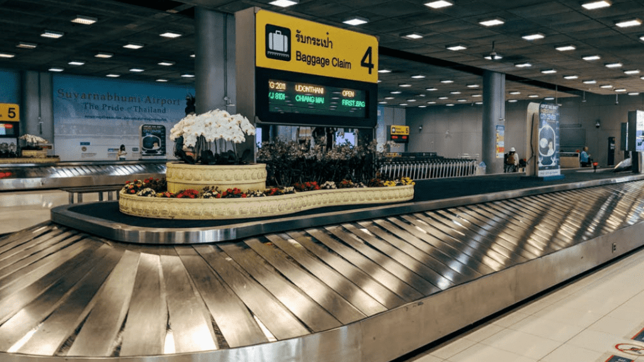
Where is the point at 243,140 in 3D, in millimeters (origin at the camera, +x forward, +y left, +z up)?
(5129, 812, 417)

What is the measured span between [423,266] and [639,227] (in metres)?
6.31

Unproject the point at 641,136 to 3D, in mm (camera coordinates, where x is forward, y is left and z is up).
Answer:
(14641, -9373, 1302)

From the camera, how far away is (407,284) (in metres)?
4.10

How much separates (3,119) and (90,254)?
53.9 feet

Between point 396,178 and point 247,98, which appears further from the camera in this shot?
point 396,178

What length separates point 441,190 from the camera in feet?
25.0

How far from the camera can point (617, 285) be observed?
20.8 feet

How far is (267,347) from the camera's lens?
9.56 feet

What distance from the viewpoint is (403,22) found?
39.3ft

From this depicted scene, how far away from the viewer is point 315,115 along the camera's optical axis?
5953mm

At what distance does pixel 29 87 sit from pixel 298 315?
21.0 metres

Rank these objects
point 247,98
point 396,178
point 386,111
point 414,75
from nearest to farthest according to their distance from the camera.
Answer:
point 247,98 < point 396,178 < point 414,75 < point 386,111

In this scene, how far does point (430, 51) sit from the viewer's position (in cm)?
1580

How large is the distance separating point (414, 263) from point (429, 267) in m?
0.15

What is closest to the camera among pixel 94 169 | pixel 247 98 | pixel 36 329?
pixel 36 329

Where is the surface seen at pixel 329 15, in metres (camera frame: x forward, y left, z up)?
(11.26, -0.16, 3.74)

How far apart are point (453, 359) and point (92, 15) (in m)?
11.2

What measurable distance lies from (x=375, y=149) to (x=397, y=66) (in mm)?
12938

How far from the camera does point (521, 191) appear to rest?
315 inches

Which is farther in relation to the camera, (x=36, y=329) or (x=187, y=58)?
(x=187, y=58)

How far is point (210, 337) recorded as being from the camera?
2.87 meters

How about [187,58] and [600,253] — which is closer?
[600,253]
